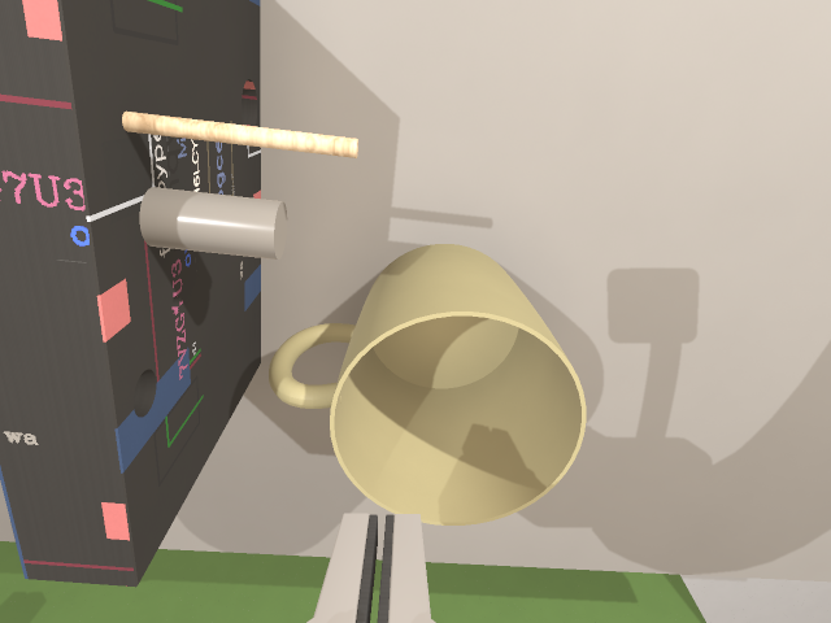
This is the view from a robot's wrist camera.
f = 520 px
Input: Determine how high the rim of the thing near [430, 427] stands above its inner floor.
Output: 10 cm.
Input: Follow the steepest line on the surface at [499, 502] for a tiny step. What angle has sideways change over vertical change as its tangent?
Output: 1°.
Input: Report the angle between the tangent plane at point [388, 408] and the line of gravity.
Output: 3°.
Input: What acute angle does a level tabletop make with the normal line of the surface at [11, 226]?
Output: 90°.
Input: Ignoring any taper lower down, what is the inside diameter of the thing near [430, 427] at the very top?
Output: 9 cm.
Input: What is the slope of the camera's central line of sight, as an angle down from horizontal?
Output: 67°.
